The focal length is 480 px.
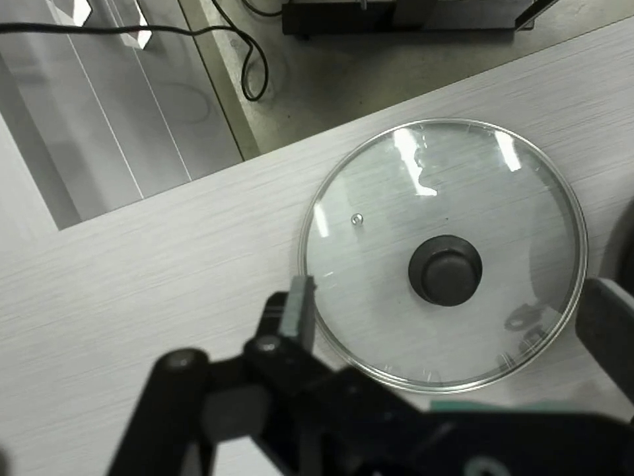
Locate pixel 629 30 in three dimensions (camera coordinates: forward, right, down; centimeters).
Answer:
(37.4, 25.2, -16.8)

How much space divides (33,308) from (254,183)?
0.847 ft

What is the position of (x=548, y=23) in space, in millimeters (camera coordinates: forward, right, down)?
(1255, 619, -574)

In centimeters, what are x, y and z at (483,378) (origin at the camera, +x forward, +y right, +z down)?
(44.7, 15.8, 13.3)

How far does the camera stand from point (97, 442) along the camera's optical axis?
0.521 m

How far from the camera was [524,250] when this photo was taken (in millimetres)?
416

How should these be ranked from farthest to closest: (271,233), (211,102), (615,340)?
1. (211,102)
2. (271,233)
3. (615,340)

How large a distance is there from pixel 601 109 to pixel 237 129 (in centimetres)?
109.4

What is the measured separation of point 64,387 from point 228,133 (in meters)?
0.892

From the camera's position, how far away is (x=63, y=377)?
20.12 inches

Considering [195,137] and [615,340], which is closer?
[615,340]

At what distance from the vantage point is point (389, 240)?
43.2cm

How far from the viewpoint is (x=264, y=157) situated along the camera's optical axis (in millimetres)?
431

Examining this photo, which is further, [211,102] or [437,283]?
[211,102]

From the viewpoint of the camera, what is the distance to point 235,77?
4.552 ft

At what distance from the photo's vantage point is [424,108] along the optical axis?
0.411 metres

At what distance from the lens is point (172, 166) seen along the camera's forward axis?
859 mm

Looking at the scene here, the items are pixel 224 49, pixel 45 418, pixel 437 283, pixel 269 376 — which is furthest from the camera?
pixel 224 49

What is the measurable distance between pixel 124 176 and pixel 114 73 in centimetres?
19.8

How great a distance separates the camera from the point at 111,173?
66.1cm

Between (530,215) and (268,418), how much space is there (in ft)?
1.173

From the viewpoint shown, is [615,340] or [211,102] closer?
[615,340]

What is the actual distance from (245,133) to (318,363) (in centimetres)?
133.3
